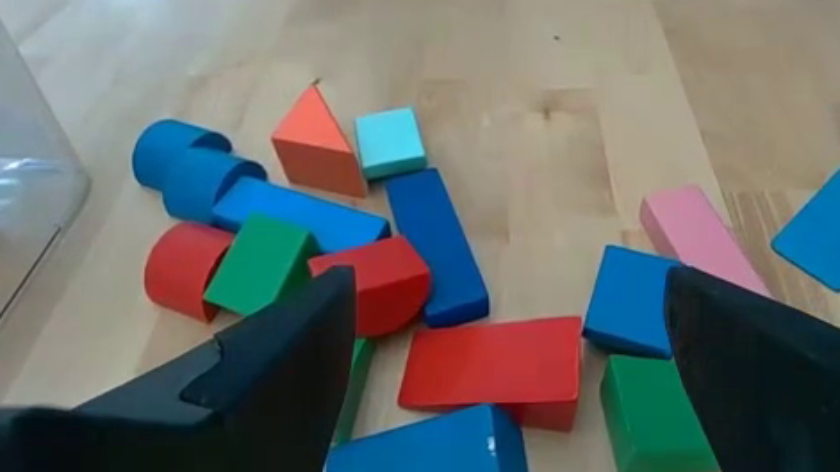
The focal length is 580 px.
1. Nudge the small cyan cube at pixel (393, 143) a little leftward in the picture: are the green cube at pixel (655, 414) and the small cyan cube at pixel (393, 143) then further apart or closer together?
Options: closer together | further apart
further apart
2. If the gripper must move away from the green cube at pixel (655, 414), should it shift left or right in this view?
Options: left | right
left
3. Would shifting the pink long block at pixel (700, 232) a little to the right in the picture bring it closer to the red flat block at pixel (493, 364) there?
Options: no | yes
no
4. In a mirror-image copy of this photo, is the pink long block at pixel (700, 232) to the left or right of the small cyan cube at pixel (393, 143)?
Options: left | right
left
